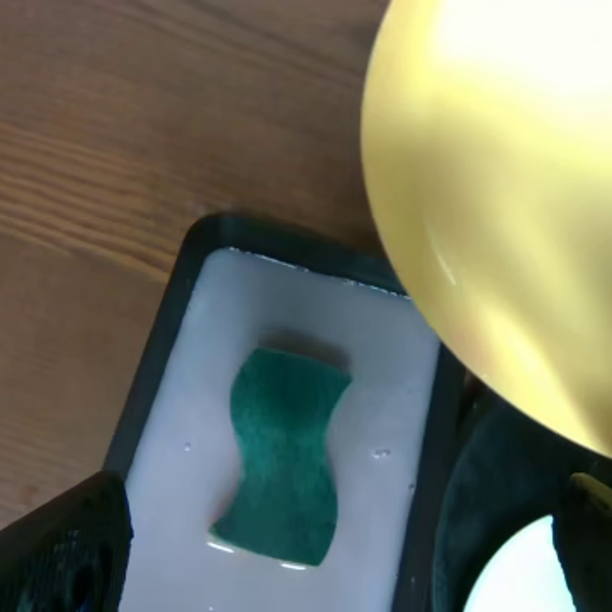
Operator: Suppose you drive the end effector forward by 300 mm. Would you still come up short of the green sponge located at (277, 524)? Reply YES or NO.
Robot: NO
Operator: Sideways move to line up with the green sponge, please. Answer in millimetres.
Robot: Left 36 mm
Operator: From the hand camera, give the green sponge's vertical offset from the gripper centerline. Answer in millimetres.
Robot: Down 171 mm
